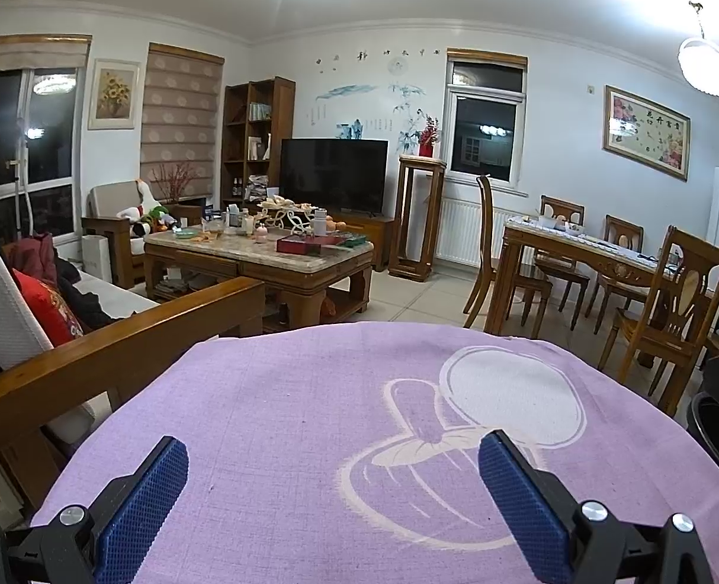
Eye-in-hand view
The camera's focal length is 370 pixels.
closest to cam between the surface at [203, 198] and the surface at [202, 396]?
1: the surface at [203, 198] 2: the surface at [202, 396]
2: the surface at [202, 396]
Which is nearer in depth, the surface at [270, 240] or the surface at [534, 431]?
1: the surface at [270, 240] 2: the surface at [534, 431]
2: the surface at [534, 431]
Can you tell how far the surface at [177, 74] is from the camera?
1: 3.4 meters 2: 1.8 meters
1: 3.4 meters
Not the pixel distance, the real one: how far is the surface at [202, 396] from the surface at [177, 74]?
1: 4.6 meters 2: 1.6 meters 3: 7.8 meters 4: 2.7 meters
1: 4.6 meters
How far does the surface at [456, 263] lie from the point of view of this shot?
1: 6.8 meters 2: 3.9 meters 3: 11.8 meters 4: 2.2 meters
2: 3.9 meters
